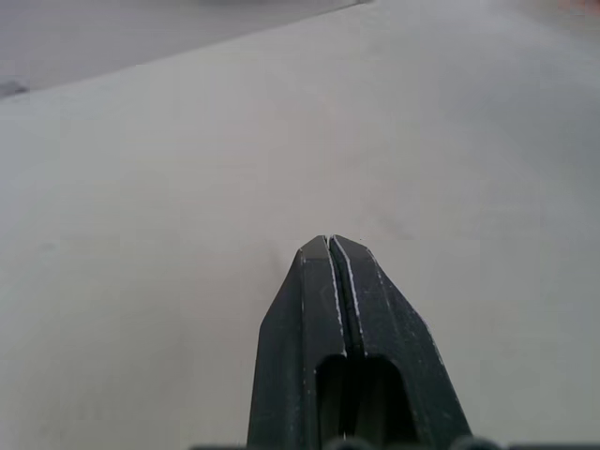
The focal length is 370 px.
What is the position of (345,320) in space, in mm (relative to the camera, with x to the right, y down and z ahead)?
(8, 17, 64)

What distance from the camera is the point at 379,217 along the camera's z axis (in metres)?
0.173

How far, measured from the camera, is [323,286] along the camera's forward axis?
0.069m

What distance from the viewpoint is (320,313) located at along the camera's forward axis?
6.4 centimetres

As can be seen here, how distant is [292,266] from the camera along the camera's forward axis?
0.079m

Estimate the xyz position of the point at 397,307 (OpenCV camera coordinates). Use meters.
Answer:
(0.017, 0.015, 0.066)

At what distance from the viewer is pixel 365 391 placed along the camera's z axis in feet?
0.199

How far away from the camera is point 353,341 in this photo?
61 mm

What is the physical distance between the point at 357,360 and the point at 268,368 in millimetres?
14

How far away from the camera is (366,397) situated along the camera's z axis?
0.200 feet

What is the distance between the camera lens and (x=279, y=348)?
0.061 m

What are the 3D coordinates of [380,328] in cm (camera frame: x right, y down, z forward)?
(1.3, 1.7, 6.2)

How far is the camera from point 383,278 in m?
0.071
